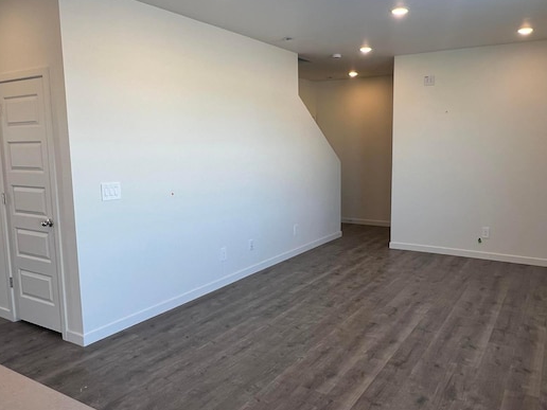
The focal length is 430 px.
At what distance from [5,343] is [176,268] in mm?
1436

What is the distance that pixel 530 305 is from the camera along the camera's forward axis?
13.0ft

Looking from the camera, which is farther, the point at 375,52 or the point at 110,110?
the point at 375,52

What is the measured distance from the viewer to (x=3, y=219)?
3844 millimetres

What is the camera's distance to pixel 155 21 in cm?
382

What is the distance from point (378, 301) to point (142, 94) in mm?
2886

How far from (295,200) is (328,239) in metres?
1.21

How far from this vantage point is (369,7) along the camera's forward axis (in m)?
3.78

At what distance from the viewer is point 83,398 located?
8.79ft

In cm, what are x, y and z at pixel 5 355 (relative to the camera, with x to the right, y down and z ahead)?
(-196, 110, 326)

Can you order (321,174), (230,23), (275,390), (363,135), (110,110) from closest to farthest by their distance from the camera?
(275,390) → (110,110) → (230,23) → (321,174) → (363,135)

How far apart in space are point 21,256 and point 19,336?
0.65 meters

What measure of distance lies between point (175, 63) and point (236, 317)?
239 cm

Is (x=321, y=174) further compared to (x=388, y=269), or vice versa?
(x=321, y=174)

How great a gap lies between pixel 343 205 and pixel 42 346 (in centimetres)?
612

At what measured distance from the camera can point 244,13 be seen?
3971mm

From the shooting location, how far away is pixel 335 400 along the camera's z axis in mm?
2576

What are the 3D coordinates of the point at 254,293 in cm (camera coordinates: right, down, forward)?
(-19, 92, 448)

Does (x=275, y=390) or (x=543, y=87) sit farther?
(x=543, y=87)

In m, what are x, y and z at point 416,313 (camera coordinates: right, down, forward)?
(1.29, 0.98, 3.86)

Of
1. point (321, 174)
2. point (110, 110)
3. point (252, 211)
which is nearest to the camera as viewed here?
point (110, 110)

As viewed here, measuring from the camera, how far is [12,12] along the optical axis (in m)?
3.43

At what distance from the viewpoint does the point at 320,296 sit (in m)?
4.39
